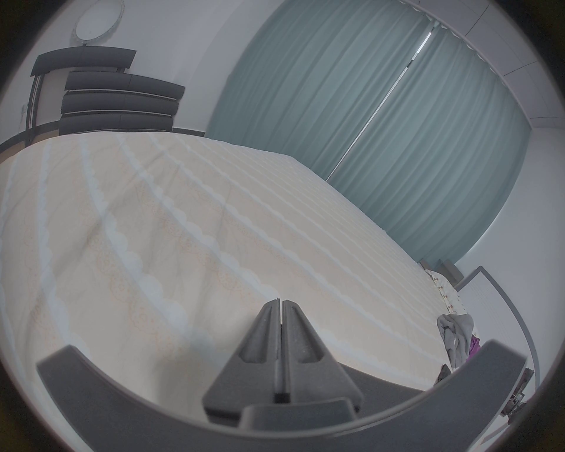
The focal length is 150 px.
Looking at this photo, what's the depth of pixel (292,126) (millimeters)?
Around 1344 mm.
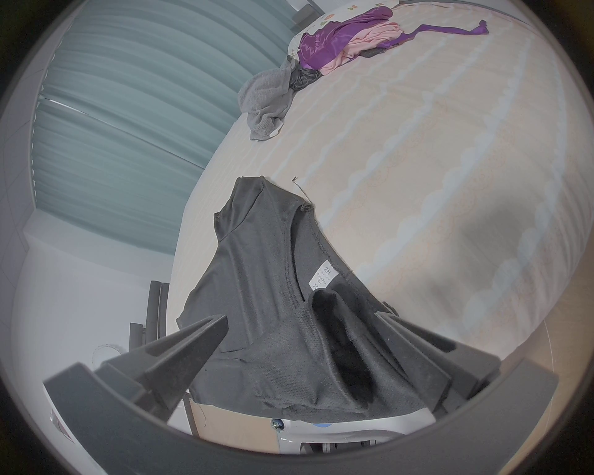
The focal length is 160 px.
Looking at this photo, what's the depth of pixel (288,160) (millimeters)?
Around 267 mm.
